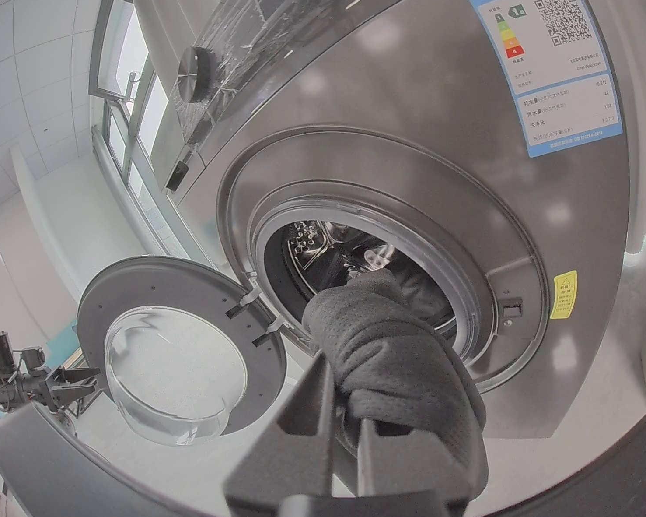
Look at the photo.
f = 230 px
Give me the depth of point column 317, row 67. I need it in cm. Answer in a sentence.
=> It's roughly 12.3 centimetres from the lens.
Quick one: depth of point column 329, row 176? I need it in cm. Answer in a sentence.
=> It's 18.9 centimetres away.
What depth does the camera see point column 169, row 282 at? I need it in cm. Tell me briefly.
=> 35.0 centimetres from the camera.
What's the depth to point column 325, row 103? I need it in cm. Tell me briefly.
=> About 14.0 centimetres.
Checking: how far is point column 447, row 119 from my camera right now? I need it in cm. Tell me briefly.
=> 10.7 centimetres or so.
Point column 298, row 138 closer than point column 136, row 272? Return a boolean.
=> true
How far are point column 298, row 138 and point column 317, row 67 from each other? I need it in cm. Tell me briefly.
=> Roughly 6.1 centimetres in a straight line.
